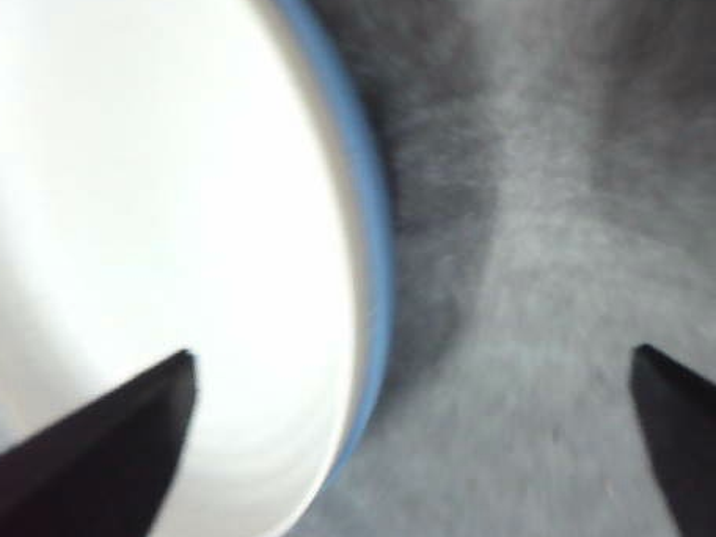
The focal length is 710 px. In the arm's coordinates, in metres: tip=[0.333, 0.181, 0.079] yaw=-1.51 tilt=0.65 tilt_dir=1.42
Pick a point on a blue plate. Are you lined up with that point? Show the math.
Blue plate: at (366, 203)
Going straight down, the gripper lands at: (554, 284)
Gap right in the image ≈ -0.030 m
Gap up in the image ≈ 0.021 m
Image right, in the arm's axes = (cos(yaw), sin(yaw)) = (cos(-1.51), sin(-1.51)) = (0.061, -0.998)
Image up, in the arm's axes = (-sin(yaw), cos(yaw)) = (0.998, 0.061)
Move = gap right × image right + gap up × image up = -0.030 × (0.061, -0.998) + 0.021 × (0.998, 0.061) = (0.019, 0.031) m
Target = tip + move = (0.333, 0.181) + (0.019, 0.031) = (0.352, 0.212) m
Distance to move = √(0.019² + 0.031²) = 0.036 m
Lined up (within 0.02 m)? 0.036 ≥ 0.02, so no
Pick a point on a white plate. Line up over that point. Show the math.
White plate: at (88, 186)
Going straight down, the gripper lands at: (554, 284)
Gap right in the image ≈ -0.160 m
Gap up in the image ≈ 0.003 m
Image right, in the arm's axes = (cos(yaw), sin(yaw)) = (cos(-1.51), sin(-1.51)) = (0.061, -0.998)
Image up, in the arm's axes = (-sin(yaw), cos(yaw)) = (0.998, 0.061)
Move = gap right × image right + gap up × image up = -0.160 × (0.061, -0.998) + 0.003 × (0.998, 0.061) = (-0.007, 0.160) m
Target = tip + move = (0.333, 0.181) + (-0.007, 0.160) = (0.326, 0.341) m
Distance to move = √((-0.007)² + 0.160²) = 0.160 m
Lined up already (within 0.02 m)? 0.160 ≥ 0.02, so no
